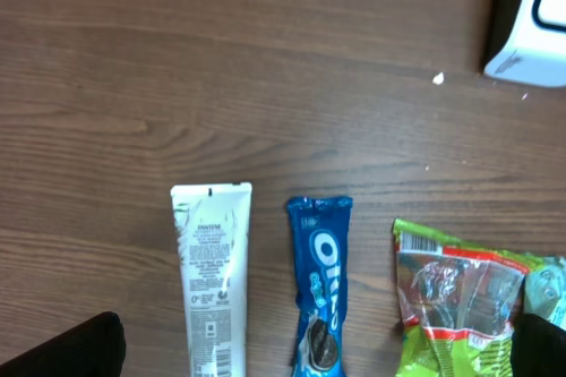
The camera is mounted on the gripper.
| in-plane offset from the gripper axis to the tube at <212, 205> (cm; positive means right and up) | (-9.5, -8.2) |
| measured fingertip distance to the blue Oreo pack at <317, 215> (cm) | 24.5 |
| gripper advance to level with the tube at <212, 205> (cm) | 24.3 |
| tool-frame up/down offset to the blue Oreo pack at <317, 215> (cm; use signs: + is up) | -8.6 |
